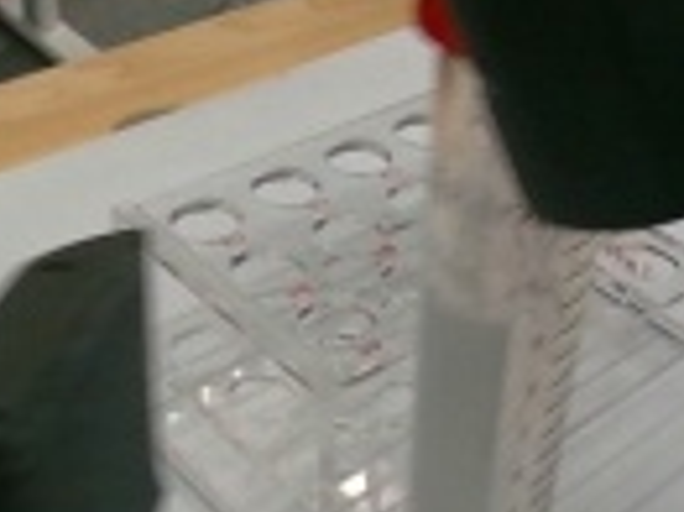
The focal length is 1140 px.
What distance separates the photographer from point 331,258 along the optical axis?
0.262 metres

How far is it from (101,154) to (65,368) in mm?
356

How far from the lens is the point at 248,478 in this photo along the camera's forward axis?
29.7 centimetres

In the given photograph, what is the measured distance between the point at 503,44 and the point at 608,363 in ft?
0.879

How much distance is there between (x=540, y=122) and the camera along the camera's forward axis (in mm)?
88

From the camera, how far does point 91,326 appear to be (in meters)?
0.089

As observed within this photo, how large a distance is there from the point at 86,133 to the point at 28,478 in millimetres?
419

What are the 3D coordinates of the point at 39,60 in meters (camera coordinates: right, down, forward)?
(-0.490, -0.317, 1.849)

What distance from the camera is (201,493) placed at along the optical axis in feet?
0.962

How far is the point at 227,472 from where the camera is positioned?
29.9cm

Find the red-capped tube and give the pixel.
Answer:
(477, 410)

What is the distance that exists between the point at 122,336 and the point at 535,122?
3.8cm

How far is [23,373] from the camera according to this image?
8.1 cm

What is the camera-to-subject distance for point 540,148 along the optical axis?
9.0cm

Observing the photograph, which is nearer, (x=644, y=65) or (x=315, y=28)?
(x=644, y=65)

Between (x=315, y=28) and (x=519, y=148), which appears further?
(x=315, y=28)

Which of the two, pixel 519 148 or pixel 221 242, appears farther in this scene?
pixel 221 242

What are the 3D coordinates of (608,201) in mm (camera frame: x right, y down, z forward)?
(21, -4, 91)
